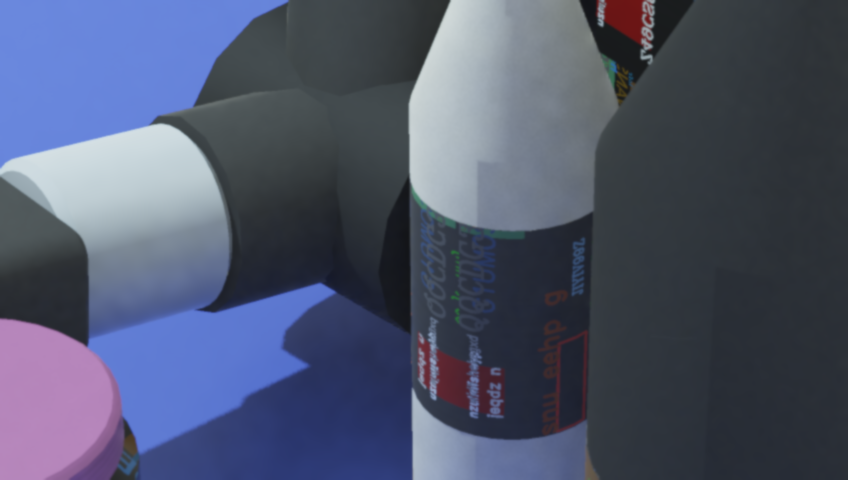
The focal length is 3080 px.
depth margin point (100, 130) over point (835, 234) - 48.5 centimeters.
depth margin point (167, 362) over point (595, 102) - 14.8 centimeters.
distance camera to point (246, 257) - 92.4 centimeters.
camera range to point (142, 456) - 97.4 centimeters.
